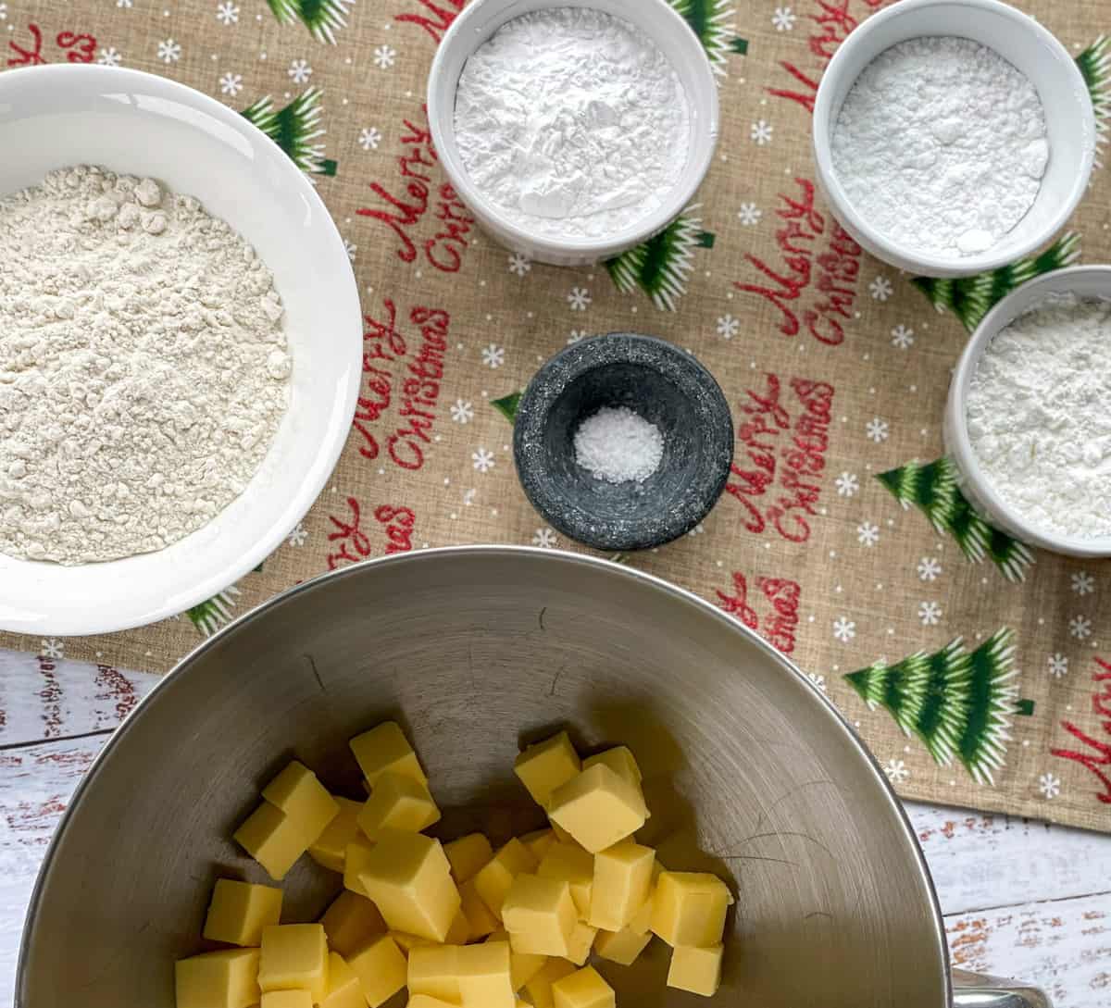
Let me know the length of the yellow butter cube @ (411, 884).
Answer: Estimated 3.1 centimetres.
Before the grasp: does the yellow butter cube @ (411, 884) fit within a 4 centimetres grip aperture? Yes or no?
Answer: yes
